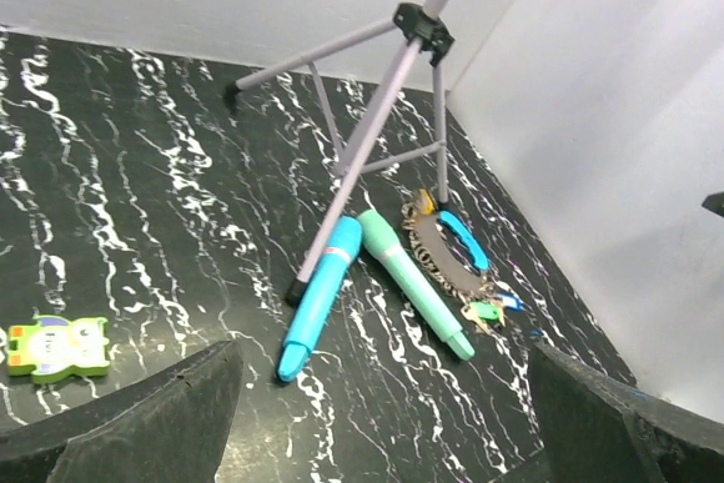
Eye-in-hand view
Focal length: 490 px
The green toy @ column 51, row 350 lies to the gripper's left.
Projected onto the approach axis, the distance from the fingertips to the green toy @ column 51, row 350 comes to 137 millimeters.
